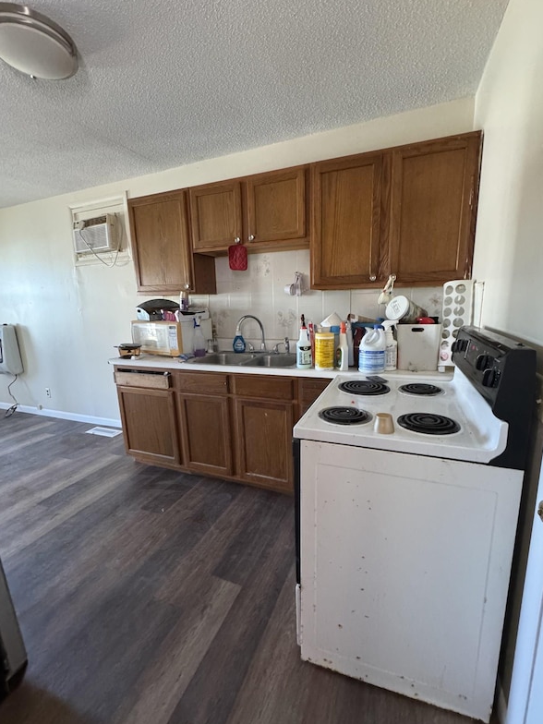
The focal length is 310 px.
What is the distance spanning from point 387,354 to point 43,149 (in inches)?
111

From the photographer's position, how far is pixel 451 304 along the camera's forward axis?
5.60ft

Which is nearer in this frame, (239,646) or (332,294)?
(239,646)

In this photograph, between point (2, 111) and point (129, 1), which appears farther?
point (2, 111)

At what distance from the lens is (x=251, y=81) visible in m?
1.65

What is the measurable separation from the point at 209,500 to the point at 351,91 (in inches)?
104

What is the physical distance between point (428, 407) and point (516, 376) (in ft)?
1.44

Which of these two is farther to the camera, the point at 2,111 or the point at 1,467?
the point at 1,467

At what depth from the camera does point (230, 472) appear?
2.30 m

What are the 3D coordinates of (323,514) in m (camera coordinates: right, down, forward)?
(0.17, 0.50, 1.03)

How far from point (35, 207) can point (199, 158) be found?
222cm

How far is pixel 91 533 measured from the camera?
6.18 ft

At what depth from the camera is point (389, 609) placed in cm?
101

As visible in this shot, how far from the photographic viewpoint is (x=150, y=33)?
4.39ft

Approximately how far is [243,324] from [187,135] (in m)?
1.40

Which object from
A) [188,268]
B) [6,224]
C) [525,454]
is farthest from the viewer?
[6,224]

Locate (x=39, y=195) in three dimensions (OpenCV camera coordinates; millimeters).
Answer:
(-2413, -1738, 3316)

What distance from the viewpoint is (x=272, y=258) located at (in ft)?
8.25

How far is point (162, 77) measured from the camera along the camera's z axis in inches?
63.1

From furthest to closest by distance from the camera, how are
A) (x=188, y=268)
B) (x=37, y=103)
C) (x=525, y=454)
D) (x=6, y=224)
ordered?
(x=6, y=224) > (x=188, y=268) > (x=37, y=103) > (x=525, y=454)

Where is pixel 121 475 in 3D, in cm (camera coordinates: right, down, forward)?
(-119, 90, 253)

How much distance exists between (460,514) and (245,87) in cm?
219

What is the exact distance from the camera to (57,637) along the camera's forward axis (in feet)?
4.23
